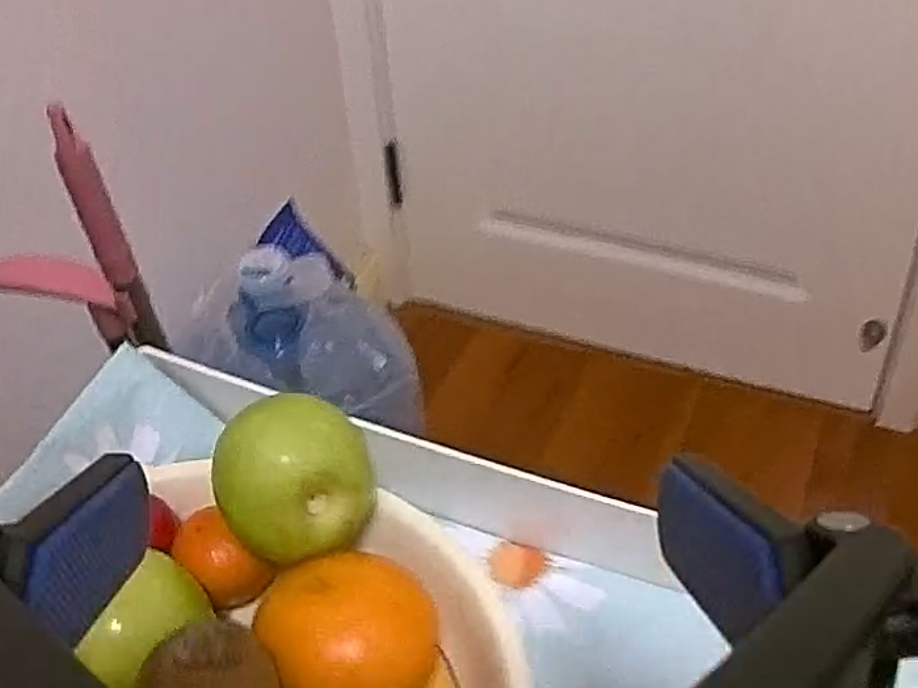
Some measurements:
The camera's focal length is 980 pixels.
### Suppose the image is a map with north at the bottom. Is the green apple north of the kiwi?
No.

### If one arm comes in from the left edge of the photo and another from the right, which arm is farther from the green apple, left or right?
Right.

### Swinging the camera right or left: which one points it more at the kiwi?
Left.

